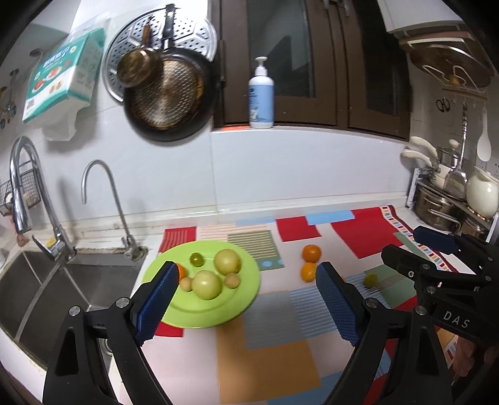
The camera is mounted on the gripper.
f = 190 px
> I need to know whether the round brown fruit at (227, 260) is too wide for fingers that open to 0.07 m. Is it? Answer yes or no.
No.
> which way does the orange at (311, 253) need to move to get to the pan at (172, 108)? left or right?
Left.
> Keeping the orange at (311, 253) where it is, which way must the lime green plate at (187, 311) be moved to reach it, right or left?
Right.
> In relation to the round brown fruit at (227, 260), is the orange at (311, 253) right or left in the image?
Right.
